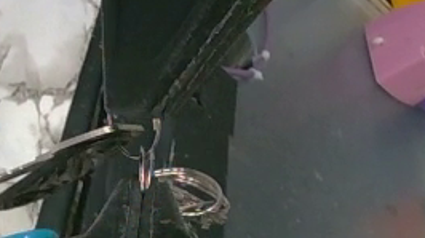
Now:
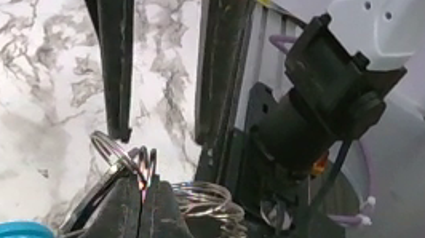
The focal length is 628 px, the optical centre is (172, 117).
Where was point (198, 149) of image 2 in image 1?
out of view
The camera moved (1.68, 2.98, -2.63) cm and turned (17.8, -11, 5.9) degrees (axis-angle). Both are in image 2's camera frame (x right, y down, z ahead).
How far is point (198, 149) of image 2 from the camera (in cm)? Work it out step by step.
Match in image 1: out of view, so can't triangulate
Estimated depth ≈ 54.7 cm
